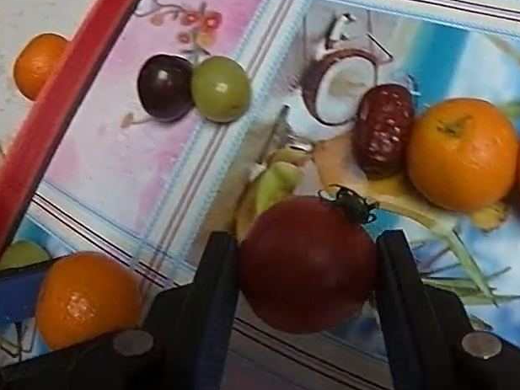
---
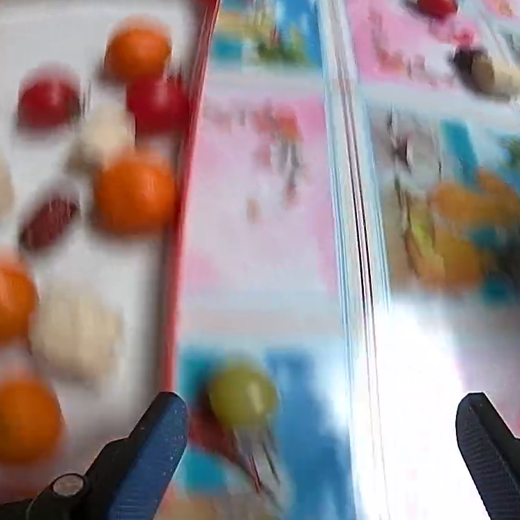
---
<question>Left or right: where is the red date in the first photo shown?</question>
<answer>Right</answer>
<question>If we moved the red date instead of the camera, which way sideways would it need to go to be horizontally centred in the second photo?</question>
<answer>Right</answer>
